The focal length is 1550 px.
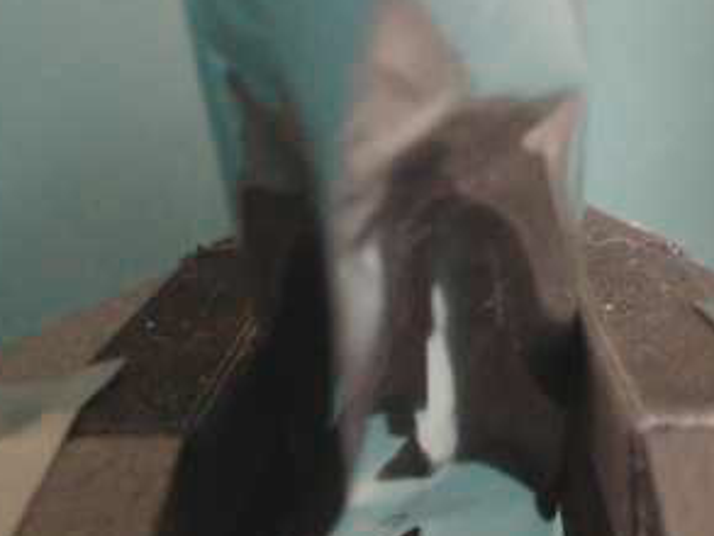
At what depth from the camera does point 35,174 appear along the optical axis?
16.8cm

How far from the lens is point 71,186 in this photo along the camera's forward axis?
167 mm

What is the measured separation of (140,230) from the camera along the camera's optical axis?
0.539 feet

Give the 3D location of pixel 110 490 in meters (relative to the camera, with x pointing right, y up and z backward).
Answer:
(-0.012, -0.011, -0.081)

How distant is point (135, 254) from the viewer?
0.539ft

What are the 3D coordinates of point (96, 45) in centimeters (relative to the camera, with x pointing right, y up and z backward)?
(-2.9, 2.5, -17.3)

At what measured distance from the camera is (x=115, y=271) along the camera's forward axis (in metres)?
0.164

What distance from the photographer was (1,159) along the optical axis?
0.554ft

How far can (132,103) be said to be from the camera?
0.170 meters

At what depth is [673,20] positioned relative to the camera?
0.177 m

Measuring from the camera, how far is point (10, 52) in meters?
0.173
